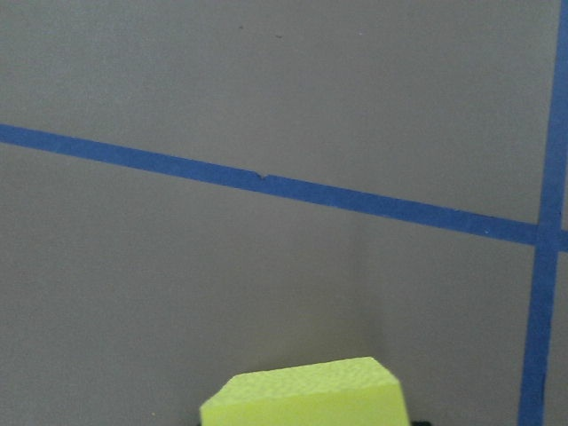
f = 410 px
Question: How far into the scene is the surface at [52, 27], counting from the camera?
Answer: 230mm.

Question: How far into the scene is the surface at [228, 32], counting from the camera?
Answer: 220mm.

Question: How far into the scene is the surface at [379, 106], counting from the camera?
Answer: 205mm.

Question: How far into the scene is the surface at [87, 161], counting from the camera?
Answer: 211mm.

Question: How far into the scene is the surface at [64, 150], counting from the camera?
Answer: 213mm.

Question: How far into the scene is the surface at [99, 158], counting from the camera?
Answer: 211mm.

